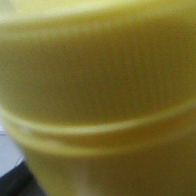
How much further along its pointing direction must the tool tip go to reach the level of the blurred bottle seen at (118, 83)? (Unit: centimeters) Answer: 8.9
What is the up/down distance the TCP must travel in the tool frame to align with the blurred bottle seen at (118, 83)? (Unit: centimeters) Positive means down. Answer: -1.3
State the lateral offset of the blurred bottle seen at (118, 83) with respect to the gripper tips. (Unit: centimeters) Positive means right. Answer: -1.0
